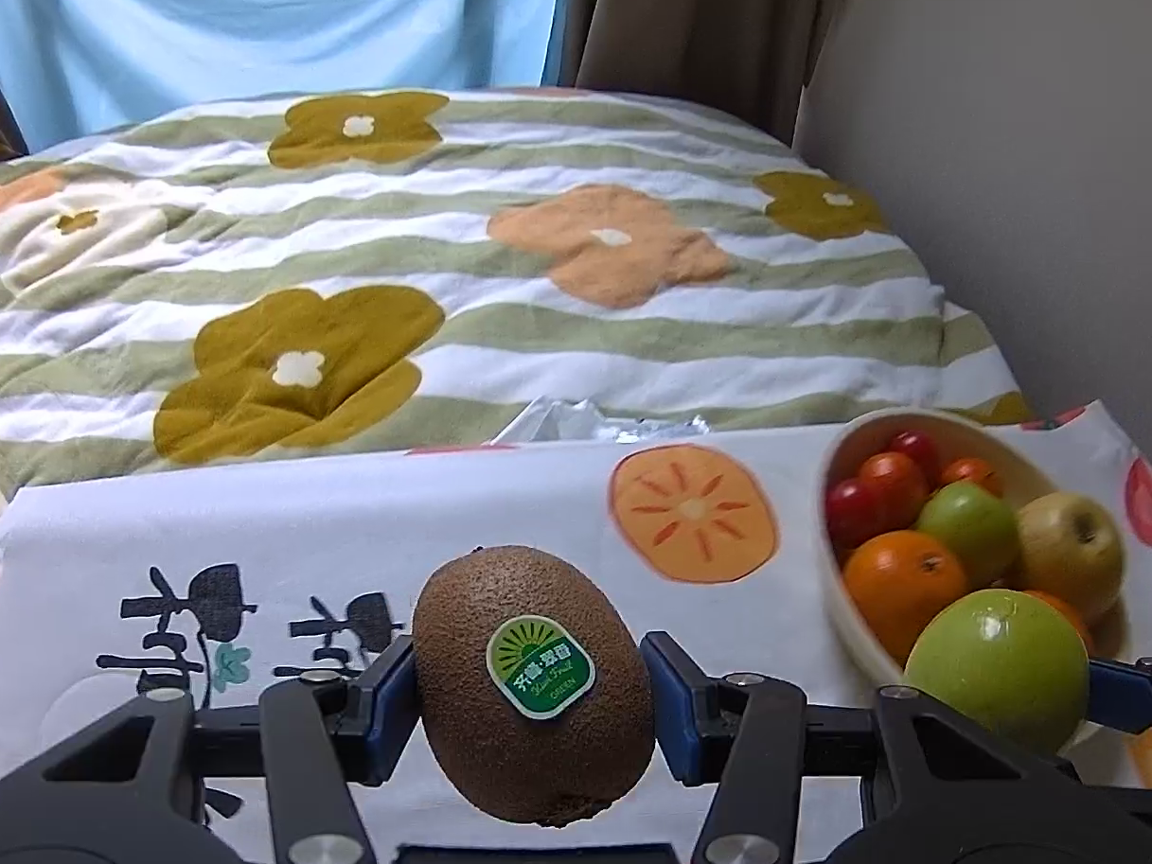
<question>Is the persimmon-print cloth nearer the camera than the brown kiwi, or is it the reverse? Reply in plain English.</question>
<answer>Of the brown kiwi and the persimmon-print cloth, the one nearer the lens is the brown kiwi.</answer>
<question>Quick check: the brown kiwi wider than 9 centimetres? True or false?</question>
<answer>false</answer>
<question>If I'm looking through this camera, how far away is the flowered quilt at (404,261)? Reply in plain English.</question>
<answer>From the lens, the flowered quilt is about 73.8 centimetres away.</answer>
